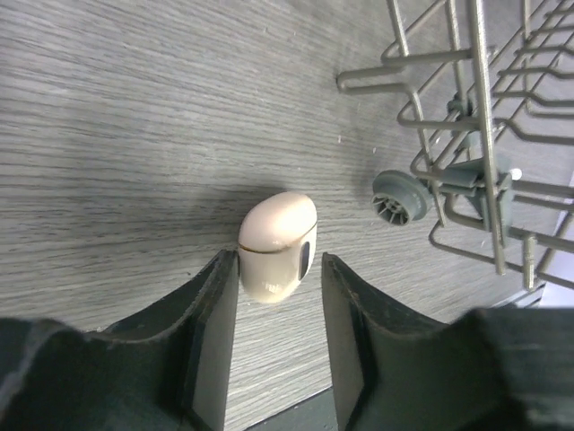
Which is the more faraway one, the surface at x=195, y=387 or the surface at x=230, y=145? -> the surface at x=230, y=145
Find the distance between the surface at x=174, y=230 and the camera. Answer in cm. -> ~14.5 cm
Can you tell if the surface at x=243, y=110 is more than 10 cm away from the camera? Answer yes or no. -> yes
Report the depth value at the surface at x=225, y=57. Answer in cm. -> ~14.0 cm
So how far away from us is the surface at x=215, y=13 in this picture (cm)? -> ~13.3 cm
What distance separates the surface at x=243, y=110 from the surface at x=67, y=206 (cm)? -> ~7.7 cm
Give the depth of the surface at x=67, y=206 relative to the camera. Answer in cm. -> ~11.7 cm
